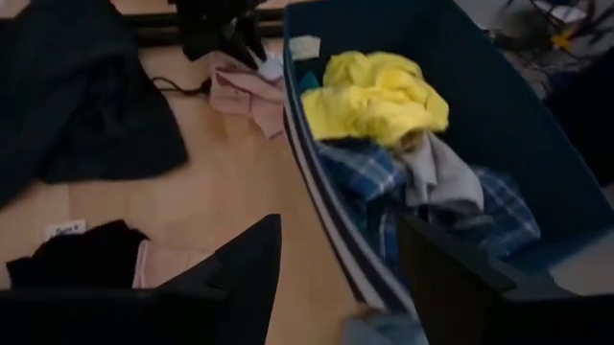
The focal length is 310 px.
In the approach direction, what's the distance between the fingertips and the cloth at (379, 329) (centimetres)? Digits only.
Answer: 21.5
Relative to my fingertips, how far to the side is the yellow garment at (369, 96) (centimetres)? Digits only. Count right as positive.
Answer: 7.2
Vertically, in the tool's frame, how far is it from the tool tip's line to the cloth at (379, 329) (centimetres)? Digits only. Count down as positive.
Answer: 27.9
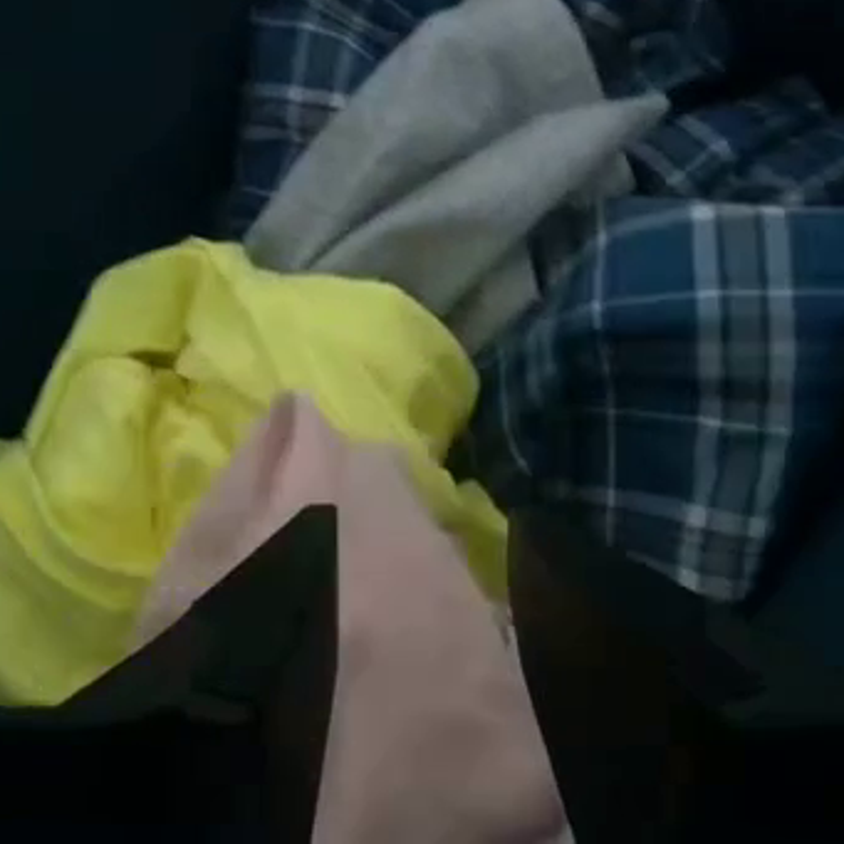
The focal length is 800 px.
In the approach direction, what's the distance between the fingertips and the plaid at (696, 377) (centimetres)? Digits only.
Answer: 11.5
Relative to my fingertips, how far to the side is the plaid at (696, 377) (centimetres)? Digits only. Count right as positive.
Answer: 8.4
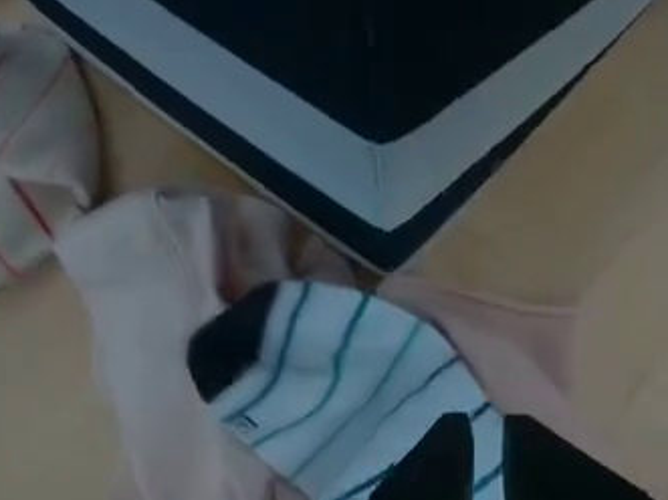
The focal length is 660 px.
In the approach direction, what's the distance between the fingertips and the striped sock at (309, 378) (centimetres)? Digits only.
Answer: 11.4
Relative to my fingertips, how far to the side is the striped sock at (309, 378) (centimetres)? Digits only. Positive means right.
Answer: -5.3
